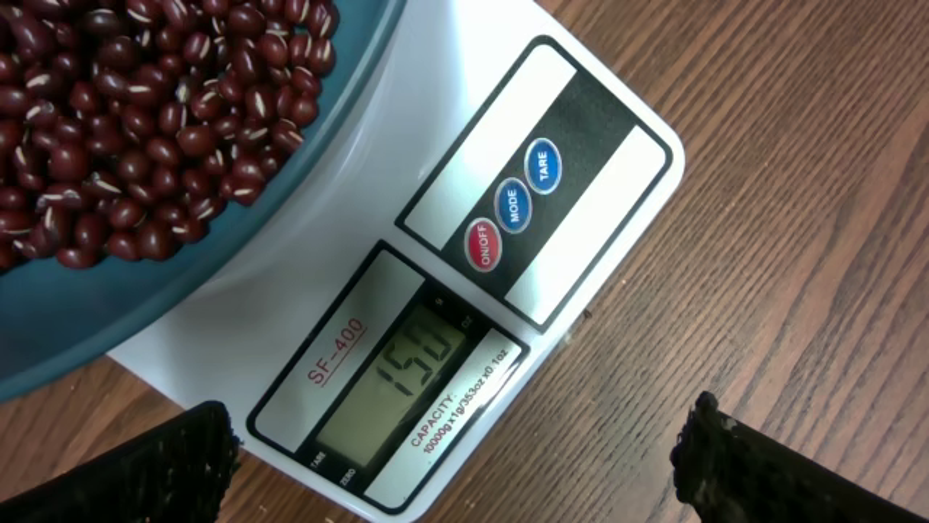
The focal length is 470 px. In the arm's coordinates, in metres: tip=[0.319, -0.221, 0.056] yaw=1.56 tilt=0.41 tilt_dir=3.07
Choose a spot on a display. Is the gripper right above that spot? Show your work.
Display: pixel (424, 343)
Going straight down, the gripper lands at: (459, 367)
Gap right in the picture ≈ -0.011 m
Gap up in the picture ≈ 0.008 m
Picture right, in the arm's axes = (cos(yaw), sin(yaw)) = (cos(1.56), sin(1.56)) = (0.011, 1.000)
Picture up, in the arm's axes = (-sin(yaw), cos(yaw)) = (-1.000, 0.011)
Move = gap right × picture right + gap up × picture up = -0.011 × (0.011, 1.000) + 0.008 × (-1.000, 0.011) = (-0.008, -0.011) m
Target = tip + move = (0.319, -0.221) + (-0.008, -0.011) = (0.311, -0.232) m
Length of the move = √((-0.008)² + (-0.011)²) = 0.014 m
Lined up (within 0.02 m)? 0.014 < 0.02, so yes
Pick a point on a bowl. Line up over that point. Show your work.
Bowl: pixel (124, 291)
Going straight down, the gripper lands at: (459, 367)
Gap right in the picture ≈ -0.067 m
Gap up in the picture ≈ 0.027 m
Picture right, in the arm's axes = (cos(yaw), sin(yaw)) = (cos(1.56), sin(1.56)) = (0.011, 1.000)
Picture up, in the arm's axes = (-sin(yaw), cos(yaw)) = (-1.000, 0.011)
Move = gap right × picture right + gap up × picture up = -0.067 × (0.011, 1.000) + 0.027 × (-1.000, 0.011) = (-0.028, -0.067) m
Target = tip + move = (0.319, -0.221) + (-0.028, -0.067) = (0.291, -0.288) m
Length of the move = √((-0.028)² + (-0.067)²) = 0.073 m
Lined up to begin with (within 0.02 m)? 0.073 ≥ 0.02, so no
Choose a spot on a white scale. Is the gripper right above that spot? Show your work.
White scale: pixel (366, 336)
Going straight down, the gripper lands at: (459, 367)
Gap right in the picture ≈ -0.027 m
Gap up in the picture ≈ 0.010 m
Picture right, in the arm's axes = (cos(yaw), sin(yaw)) = (cos(1.56), sin(1.56)) = (0.011, 1.000)
Picture up, in the arm's axes = (-sin(yaw), cos(yaw)) = (-1.000, 0.011)
Move = gap right × picture right + gap up × picture up = -0.027 × (0.011, 1.000) + 0.010 × (-1.000, 0.011) = (-0.010, -0.027) m
Target = tip + move = (0.319, -0.221) + (-0.010, -0.027) = (0.309, -0.248) m
Length of the move = √((-0.010)² + (-0.027)²) = 0.029 m
Lined up (within 0.02 m)? 0.029 ≥ 0.02, so no
